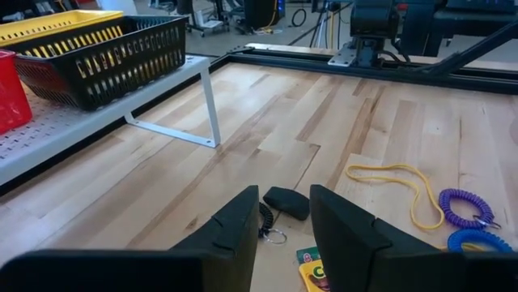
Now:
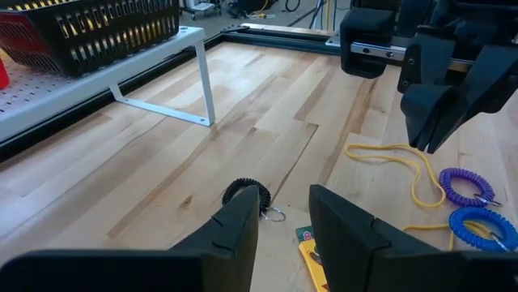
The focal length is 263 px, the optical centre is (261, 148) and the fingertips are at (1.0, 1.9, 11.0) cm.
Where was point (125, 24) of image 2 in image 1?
[135, 61]
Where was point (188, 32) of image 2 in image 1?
[193, 62]
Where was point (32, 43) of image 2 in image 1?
[54, 83]
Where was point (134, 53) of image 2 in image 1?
[144, 85]
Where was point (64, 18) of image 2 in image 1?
[82, 61]
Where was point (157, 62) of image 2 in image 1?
[165, 89]
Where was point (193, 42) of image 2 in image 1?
[198, 71]
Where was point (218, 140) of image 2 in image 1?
[223, 162]
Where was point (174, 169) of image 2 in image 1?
[181, 190]
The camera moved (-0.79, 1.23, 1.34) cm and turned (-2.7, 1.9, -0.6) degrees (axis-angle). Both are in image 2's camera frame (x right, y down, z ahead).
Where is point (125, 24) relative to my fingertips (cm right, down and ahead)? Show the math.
Same point in image 1: (135, 61)
Lens distortion: small
Without the rotation = (135, 61) rotated by (2.7, -1.9, 0.6) degrees = (123, 44)
Shift in y = 44 - 24 = 20 px
Pixels from centre = 44 - 148 = -104 px
Depth = (focal length · move down - pixels from centre · move ahead) / shift = (263 · 1.23 - (-104) · 1.34) / 20 = (323.49 - (-139.36)) / 20 = 462.85 / 20 = 23.1 cm
Right of the camera ≈ -12.1 cm
Down from the camera ≈ -11.0 cm
Offset = (right, down, depth) - fingertips = (-12.1, -11.0, 23.1) - (1.0, 1.9, 11.0) = (-13.1, -12.9, 12.1) cm
Would closing now pinch that exact spot? no
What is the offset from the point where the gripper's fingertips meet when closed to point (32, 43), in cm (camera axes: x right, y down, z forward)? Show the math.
Same point in image 1: (54, 83)
Lens distortion: small
Without the rotation = (54, 83) rotated by (2.7, -1.9, 0.6) degrees = (37, 65)
Shift in y = 65 - 43 = 22 px
Pixels from centre = 65 - 148 = -83 px
Depth = (focal length · move down - pixels from centre · move ahead) / shift = (263 · 1.23 - (-83) · 1.34) / 22 = (323.49 - (-111.22)) / 22 = 434.71 / 22 = 19.8 cm
Right of the camera ≈ -17.4 cm
Down from the camera ≈ -8.0 cm
Offset = (right, down, depth) - fingertips = (-17.4, -8.0, 19.8) - (1.0, 1.9, 11.0) = (-18.4, -9.9, 8.8) cm
Would closing now pinch that exact spot? no
